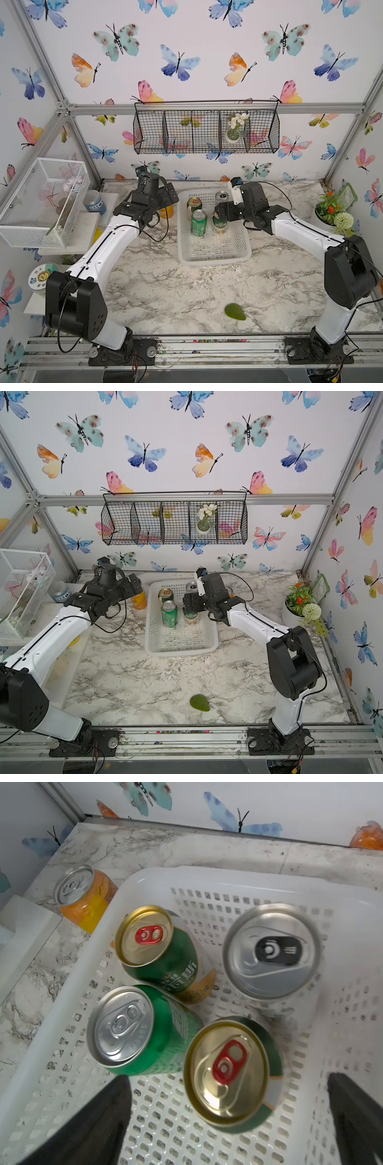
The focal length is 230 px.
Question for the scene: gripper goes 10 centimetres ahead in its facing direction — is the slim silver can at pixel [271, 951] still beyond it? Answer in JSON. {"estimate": false}
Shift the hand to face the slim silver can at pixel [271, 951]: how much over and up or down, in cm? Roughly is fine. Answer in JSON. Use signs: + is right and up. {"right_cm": 2, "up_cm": 4}
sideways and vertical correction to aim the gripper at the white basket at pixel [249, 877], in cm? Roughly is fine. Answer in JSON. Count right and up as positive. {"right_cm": 2, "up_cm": 6}
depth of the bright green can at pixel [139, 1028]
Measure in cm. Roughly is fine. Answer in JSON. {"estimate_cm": 16}
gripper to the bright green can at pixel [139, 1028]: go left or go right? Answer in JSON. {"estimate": "left"}
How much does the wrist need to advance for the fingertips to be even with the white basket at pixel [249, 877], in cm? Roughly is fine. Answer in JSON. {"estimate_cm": 15}
